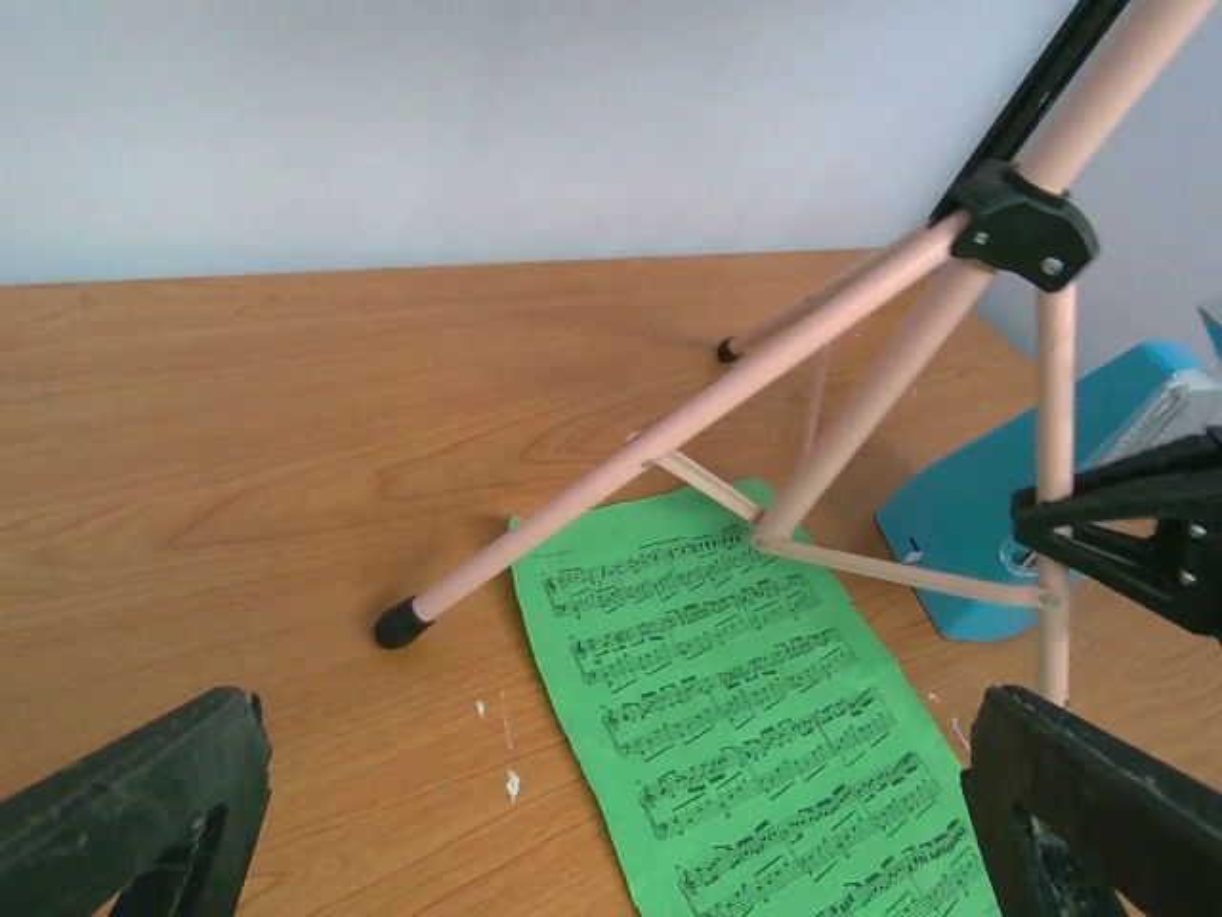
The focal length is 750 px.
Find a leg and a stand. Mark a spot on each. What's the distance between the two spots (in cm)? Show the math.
Leg: pixel (927, 247), depth ~ 28.2 cm
Stand: pixel (1012, 220), depth ~ 27.5 cm
Offset across the image ~ 3.1 cm
Depth offset = 28.2 - 27.5 = 0.7 cm
Distance = sqrt(offset across the image**2 + depth offset**2) = sqrt(3.1**2 + 0.7**2) = 3.2 cm
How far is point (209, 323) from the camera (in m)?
0.465
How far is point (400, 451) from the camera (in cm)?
44.5
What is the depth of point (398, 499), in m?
0.421
